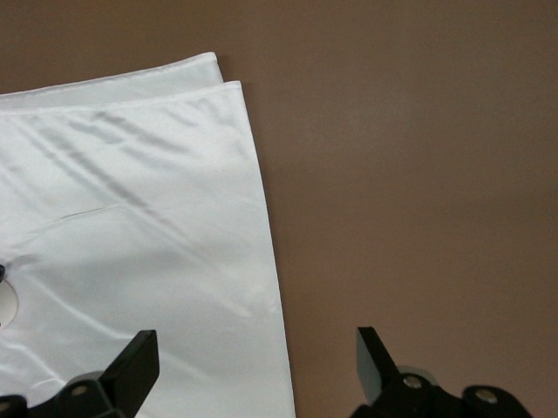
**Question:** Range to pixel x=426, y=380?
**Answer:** 4.1 inches

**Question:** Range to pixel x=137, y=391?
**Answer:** 5.0 inches

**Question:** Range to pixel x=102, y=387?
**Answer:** 4.2 inches

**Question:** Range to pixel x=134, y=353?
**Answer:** 4.9 inches

